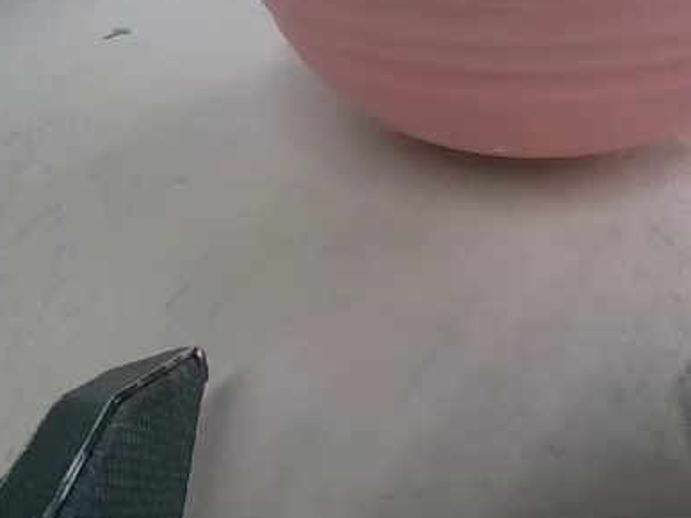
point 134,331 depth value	131 mm
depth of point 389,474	100 mm
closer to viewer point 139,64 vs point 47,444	Point 47,444
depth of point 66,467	65 mm
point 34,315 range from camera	139 mm
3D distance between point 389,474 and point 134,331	57 mm
